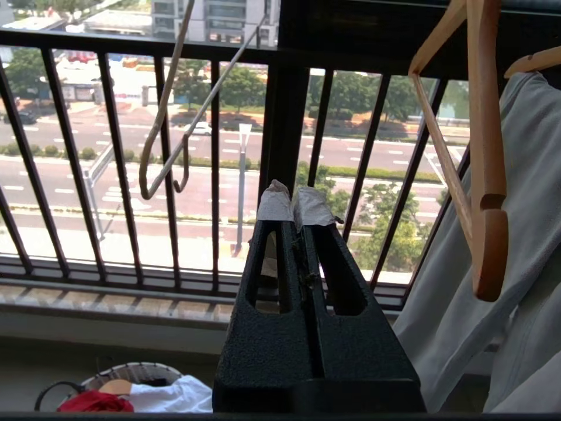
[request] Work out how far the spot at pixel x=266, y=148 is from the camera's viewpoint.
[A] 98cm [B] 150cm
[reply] A
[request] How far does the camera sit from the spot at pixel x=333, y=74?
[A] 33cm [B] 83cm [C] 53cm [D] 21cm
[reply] B
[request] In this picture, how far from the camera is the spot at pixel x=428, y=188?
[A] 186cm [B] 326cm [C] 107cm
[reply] C
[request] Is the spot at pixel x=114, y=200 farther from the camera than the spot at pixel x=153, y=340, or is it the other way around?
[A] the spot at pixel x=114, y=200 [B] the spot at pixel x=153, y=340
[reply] B
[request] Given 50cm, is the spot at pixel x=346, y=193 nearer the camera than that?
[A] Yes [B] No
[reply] B
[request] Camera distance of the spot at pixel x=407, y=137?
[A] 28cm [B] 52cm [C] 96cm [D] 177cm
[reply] C
